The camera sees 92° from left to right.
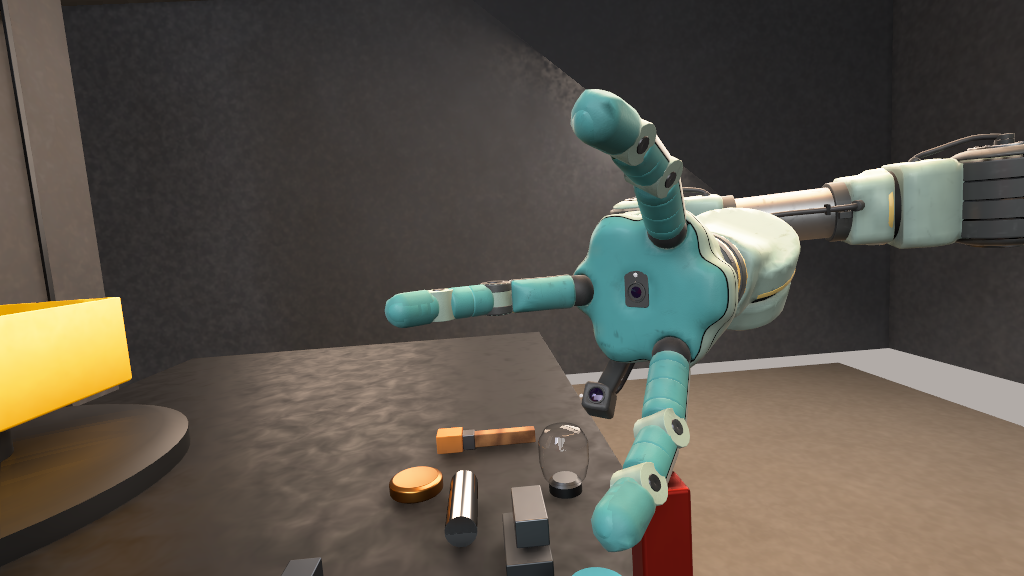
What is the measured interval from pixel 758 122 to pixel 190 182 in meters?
4.71

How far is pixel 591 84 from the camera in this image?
4.08 metres

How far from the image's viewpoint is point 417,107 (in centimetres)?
401.8

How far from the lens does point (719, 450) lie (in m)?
2.68

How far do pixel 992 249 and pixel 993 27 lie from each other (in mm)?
1519

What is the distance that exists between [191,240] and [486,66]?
2776mm

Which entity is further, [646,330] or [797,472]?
[797,472]

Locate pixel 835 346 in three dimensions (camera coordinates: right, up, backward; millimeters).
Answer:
(2901, -525, -4441)

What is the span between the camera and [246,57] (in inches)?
153.60

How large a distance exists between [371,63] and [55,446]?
3722 millimetres

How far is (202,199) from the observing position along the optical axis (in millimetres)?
3986

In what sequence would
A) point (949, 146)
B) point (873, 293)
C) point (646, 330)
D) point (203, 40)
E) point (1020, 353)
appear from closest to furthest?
point (646, 330) < point (949, 146) < point (1020, 353) < point (203, 40) < point (873, 293)

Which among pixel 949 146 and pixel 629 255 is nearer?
pixel 629 255

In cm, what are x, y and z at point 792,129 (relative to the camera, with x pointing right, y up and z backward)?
(239.2, 135.2, -422.4)

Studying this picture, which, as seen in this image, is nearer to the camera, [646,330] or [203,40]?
[646,330]

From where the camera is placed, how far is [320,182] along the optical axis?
4029 millimetres

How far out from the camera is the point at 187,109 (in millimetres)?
3912

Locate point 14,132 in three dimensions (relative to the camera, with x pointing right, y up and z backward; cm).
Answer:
(-194.1, 60.7, -193.2)

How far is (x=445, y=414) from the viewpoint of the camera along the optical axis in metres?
1.07

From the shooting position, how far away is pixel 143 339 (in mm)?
4065

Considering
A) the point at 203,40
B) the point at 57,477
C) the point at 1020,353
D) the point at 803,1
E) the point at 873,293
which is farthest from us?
the point at 873,293

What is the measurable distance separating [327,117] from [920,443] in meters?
4.46

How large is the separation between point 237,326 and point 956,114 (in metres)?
5.83
